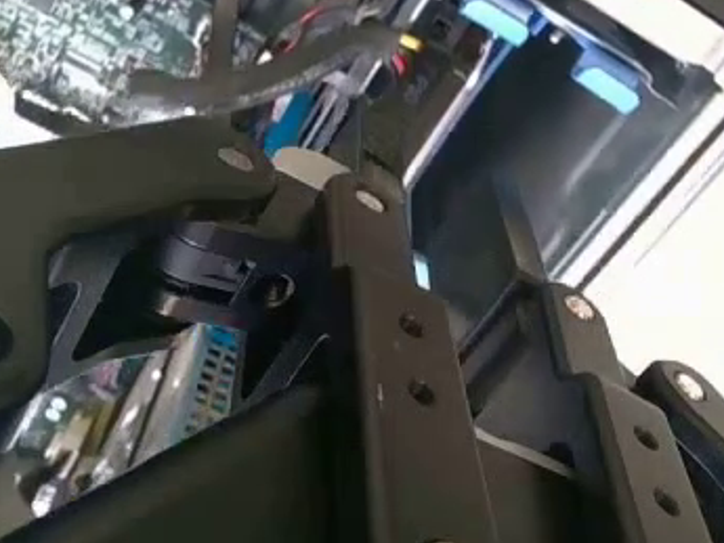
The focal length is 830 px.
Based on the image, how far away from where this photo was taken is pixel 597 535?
0.273 ft

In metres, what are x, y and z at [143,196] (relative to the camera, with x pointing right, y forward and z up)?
(-0.024, 0.093, 0.008)

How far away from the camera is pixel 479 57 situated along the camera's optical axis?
200 millimetres

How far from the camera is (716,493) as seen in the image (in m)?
0.10

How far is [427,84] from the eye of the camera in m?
0.20

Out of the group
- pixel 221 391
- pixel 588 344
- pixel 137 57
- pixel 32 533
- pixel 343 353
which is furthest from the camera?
pixel 137 57

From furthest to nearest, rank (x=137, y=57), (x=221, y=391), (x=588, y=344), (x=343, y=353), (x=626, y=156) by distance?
(x=137, y=57) > (x=221, y=391) > (x=626, y=156) > (x=588, y=344) > (x=343, y=353)

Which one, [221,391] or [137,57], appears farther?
[137,57]

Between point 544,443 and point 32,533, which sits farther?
point 544,443

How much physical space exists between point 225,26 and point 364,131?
116 mm

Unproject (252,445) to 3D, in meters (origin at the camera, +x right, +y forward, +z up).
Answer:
(-0.010, 0.078, -0.016)

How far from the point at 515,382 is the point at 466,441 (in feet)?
0.11

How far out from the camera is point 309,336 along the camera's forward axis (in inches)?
3.89

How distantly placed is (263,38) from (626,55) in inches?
7.07

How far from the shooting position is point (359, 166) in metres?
0.13

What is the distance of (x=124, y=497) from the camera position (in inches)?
2.68

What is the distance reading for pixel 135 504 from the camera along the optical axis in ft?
0.22

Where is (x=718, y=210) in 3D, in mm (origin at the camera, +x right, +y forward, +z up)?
(175, 397, 30)

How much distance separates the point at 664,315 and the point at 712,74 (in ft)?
0.90

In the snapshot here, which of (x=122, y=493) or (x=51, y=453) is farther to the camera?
(x=51, y=453)

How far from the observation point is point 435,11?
0.627 feet

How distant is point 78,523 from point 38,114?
0.668 ft
